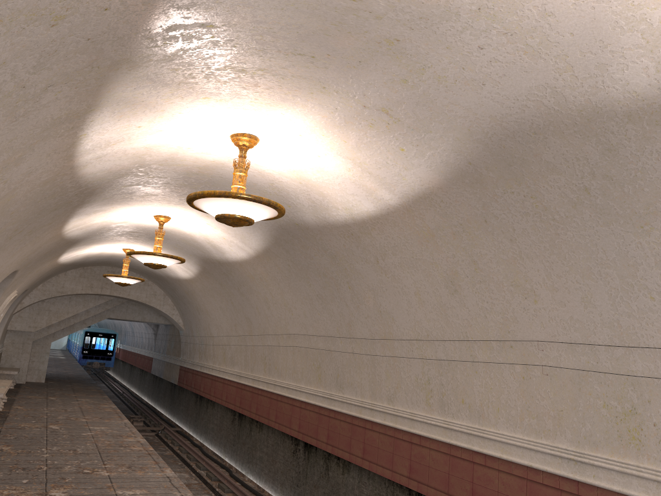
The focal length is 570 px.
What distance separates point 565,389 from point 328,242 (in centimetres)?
380

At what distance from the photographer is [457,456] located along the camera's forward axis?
6.52 metres

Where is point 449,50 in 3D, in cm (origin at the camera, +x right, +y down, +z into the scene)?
(81, -134, 388)

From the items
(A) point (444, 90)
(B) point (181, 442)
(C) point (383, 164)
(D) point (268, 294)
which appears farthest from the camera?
(B) point (181, 442)

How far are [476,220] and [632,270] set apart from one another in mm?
1485

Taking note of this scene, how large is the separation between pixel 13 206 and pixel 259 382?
7.88 metres

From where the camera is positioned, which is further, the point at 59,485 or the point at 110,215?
the point at 110,215

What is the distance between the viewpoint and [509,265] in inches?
216

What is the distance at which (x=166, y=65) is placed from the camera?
403cm

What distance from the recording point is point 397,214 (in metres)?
6.36

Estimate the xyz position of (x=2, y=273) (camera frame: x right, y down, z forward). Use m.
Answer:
(-5.22, 0.41, 9.11)

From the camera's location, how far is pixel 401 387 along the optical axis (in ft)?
25.2

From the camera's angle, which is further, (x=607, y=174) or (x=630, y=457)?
(x=630, y=457)

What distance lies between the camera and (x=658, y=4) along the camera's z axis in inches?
118

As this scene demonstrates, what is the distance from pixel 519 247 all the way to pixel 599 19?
2412mm

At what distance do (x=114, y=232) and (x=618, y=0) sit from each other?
10.8m

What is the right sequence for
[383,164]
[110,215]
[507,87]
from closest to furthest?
[507,87] < [383,164] < [110,215]

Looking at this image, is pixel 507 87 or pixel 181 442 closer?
pixel 507 87

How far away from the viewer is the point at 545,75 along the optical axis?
3772 millimetres

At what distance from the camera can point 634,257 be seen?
14.3ft

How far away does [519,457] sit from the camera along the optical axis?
5687 millimetres

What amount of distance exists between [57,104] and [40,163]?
1.29m

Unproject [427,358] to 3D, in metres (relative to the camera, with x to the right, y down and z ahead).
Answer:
(1.21, 1.38, 7.15)
